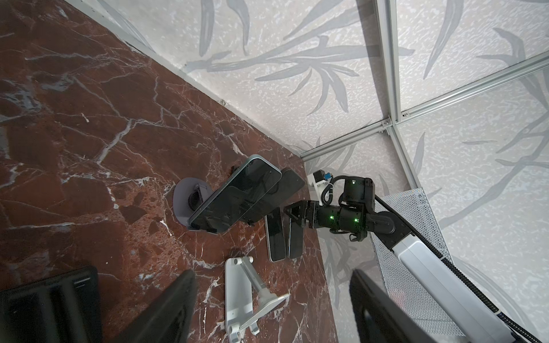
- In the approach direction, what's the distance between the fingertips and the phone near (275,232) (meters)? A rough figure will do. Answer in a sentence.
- The forward distance from the fingertips along the gripper's axis to the phone near (275,232) is 0.33 meters.
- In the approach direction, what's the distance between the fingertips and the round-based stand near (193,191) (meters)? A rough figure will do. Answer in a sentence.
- The forward distance from the fingertips along the gripper's axis to the round-based stand near (193,191) is 0.23 meters.
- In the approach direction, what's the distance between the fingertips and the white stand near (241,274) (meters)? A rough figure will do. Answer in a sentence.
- The forward distance from the fingertips along the gripper's axis to the white stand near (241,274) is 0.19 meters.
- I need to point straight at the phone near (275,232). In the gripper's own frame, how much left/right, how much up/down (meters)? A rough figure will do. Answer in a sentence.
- The sideways and vertical offset from the gripper's axis to the phone near (275,232) is 0.01 meters right and 0.28 meters down.
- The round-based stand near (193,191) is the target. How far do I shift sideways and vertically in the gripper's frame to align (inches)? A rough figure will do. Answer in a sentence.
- To line the gripper up with the round-based stand near (193,191) in its own frame, it should move 5 inches left and 4 inches down.
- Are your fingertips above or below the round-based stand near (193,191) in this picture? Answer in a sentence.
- In the picture, the fingertips are below the round-based stand near (193,191).
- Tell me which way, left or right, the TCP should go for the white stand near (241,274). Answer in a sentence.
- With the gripper as reference, the white stand near (241,274) sits to the left.
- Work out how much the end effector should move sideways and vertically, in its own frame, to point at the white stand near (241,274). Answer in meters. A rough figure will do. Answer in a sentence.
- To center the white stand near (241,274) on the tool axis, the gripper moves 0.06 meters left and 0.24 meters down.
